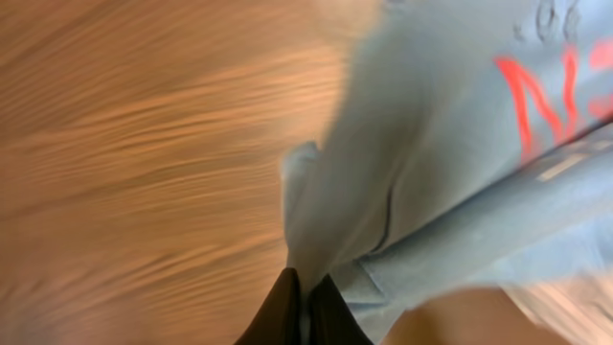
the camera and the spot at (230, 296) more than 43 centimetres apart?
nope
Which is closest to the camera between the spot at (208, 118) and the spot at (425, 221)?
the spot at (425, 221)
What's the depth to the spot at (215, 164)? No need to be exact. Write numbers in words.
thirty-one centimetres
The spot at (100, 22) is how far from the camera? No need to be exact. Write numbers in words.
twenty-nine centimetres
Is the spot at (306, 113) farther from the camera than the spot at (147, 246), or is it the other way around?
the spot at (147, 246)
What's the as-the-crow-flies distance from the spot at (306, 113) to the spot at (230, 296)? No need to be exact. Write numbers in words.
twenty-two centimetres
Roughly how far is the spot at (425, 221) from the spot at (215, 164) in the actual scene? No need to be exact. Write numbers in words.
twenty centimetres
